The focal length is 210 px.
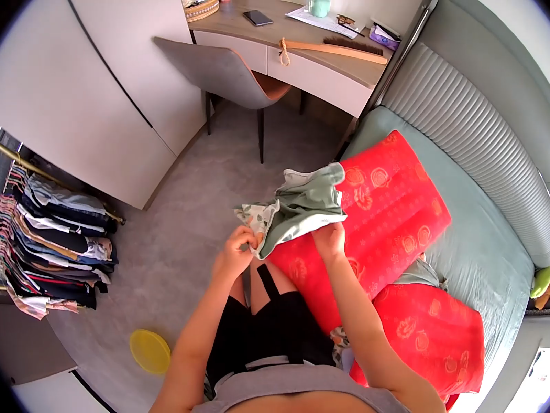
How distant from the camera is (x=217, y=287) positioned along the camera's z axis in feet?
1.316

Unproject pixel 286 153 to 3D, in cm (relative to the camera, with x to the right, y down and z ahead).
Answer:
(6.9, -32.9, 129.6)

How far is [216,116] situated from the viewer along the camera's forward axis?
1.284 m

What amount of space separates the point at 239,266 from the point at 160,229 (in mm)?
887

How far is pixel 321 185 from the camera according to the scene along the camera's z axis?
49.2 cm

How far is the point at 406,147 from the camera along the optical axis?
62.2 cm

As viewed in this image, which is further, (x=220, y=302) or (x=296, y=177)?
(x=296, y=177)

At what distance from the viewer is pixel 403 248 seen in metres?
0.526

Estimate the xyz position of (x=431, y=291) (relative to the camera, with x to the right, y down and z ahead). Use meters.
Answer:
(0.527, 0.285, 0.524)

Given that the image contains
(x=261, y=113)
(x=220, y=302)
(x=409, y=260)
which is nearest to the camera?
(x=220, y=302)

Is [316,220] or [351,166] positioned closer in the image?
[316,220]

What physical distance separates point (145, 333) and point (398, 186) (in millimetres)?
1229

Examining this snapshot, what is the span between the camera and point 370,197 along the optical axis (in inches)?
23.45

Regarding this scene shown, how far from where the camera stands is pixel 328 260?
0.468 metres

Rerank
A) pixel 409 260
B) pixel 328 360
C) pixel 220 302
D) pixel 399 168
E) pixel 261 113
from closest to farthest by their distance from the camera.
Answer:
pixel 220 302, pixel 328 360, pixel 409 260, pixel 399 168, pixel 261 113

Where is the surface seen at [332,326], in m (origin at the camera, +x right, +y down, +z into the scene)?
(0.169, 0.358, 0.544)

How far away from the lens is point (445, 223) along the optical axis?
57.2cm

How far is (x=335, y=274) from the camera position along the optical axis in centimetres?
44.9

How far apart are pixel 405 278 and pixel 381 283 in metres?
0.110

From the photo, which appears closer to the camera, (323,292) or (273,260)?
(323,292)

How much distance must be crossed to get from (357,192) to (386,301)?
33.6cm

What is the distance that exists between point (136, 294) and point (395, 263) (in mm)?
1331

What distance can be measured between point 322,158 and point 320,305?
3.212 ft
